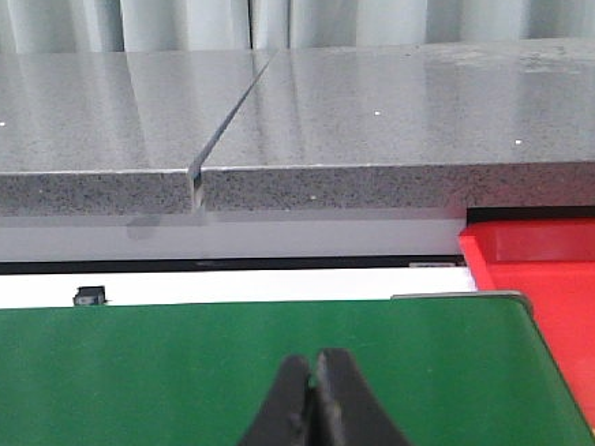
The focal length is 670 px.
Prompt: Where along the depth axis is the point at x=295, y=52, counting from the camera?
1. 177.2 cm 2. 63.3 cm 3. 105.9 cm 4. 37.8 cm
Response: 3

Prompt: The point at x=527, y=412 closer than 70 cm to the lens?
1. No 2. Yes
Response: 2

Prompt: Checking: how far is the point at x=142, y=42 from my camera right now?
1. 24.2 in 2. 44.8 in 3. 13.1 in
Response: 2

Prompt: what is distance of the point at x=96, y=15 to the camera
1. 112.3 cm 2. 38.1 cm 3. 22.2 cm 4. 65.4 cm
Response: 1

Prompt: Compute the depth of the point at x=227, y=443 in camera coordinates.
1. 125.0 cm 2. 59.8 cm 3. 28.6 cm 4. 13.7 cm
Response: 3

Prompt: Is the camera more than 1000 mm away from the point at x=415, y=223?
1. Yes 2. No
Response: 2

